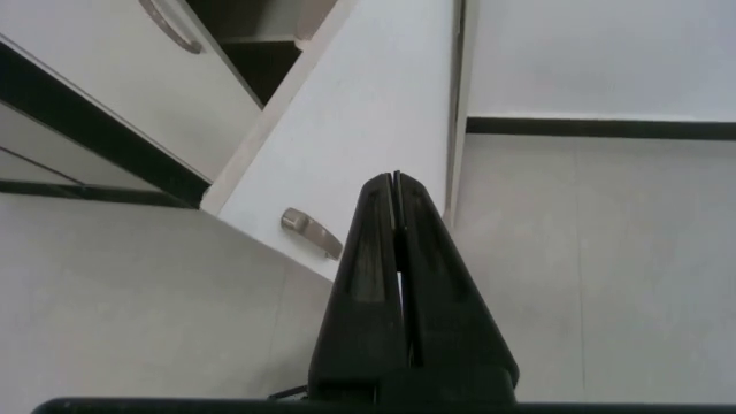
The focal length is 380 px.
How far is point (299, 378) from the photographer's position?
92.5cm

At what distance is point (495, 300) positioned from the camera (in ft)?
2.85
